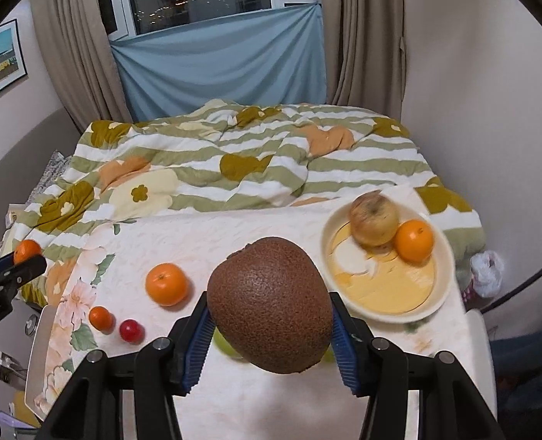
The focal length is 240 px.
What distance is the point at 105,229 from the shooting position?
0.401 meters

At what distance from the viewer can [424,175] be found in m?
0.680

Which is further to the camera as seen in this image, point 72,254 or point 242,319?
point 72,254

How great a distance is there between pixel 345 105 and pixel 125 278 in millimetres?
1408

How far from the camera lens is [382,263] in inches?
11.62

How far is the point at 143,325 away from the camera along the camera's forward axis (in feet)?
0.866

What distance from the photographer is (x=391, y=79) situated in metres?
1.056

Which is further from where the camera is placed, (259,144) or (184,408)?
(259,144)

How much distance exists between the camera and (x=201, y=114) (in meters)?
1.127

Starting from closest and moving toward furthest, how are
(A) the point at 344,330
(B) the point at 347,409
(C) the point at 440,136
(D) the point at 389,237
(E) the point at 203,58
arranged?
1. (A) the point at 344,330
2. (B) the point at 347,409
3. (D) the point at 389,237
4. (C) the point at 440,136
5. (E) the point at 203,58

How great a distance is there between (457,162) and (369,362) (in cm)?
102.5

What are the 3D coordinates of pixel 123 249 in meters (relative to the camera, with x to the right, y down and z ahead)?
(-0.262, 0.047, 0.360)

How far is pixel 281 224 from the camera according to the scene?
1.201 feet

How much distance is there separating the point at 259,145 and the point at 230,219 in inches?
23.25

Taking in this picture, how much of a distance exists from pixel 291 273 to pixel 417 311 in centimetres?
23.1

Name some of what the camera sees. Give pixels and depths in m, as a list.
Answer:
- table [230,229]: 0.368 m
- kiwi [271,308]: 0.081 m
- plate [440,299]: 0.220 m

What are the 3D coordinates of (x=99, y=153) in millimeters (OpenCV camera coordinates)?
(-813, -337, 886)

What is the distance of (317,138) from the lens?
2.760 feet
